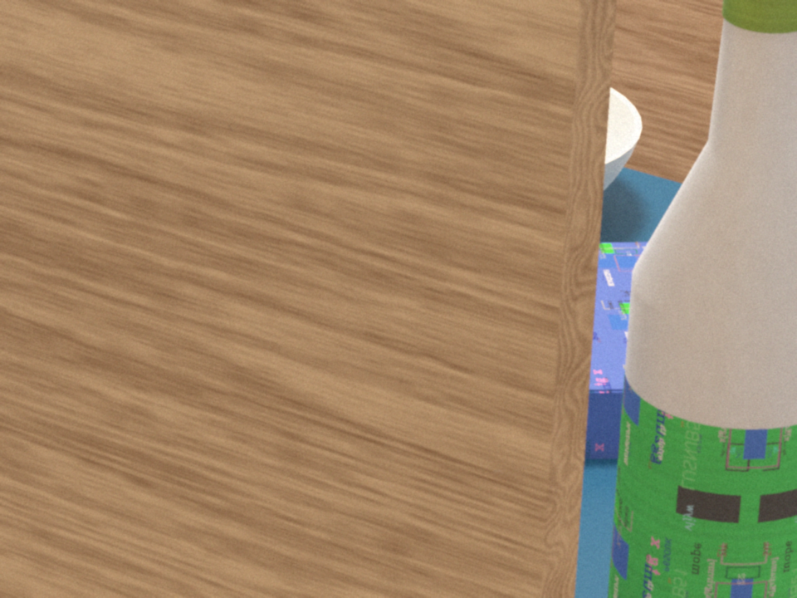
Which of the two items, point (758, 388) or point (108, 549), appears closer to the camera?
point (108, 549)

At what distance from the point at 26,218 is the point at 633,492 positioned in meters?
0.32

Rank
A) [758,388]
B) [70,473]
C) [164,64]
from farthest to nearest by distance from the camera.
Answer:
[758,388], [70,473], [164,64]

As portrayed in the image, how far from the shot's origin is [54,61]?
100.2cm

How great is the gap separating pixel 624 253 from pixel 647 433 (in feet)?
1.23

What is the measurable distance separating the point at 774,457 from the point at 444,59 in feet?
1.16

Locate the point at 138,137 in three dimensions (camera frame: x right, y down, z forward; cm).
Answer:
(-7.0, -4.4, 99.7)

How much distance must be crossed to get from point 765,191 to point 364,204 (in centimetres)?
28.8

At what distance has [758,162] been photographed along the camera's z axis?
1219 millimetres

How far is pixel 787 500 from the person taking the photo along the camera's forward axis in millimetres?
1256

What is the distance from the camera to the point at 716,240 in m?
1.22

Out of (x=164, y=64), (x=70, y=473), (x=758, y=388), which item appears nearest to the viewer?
(x=164, y=64)

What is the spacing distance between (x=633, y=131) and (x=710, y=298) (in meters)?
0.50

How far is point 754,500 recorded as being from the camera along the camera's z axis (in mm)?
1252

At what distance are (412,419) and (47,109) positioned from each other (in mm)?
133

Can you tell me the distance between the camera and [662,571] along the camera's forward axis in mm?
1273

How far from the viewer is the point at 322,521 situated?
3.322 feet

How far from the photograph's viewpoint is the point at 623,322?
1567 mm

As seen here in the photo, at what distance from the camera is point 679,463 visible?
125.2cm

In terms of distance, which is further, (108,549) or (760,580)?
(760,580)

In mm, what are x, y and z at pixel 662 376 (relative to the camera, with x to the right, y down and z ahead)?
(89, 26, 1244)

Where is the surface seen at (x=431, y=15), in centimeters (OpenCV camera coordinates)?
(0.8, -7.1, 93.0)
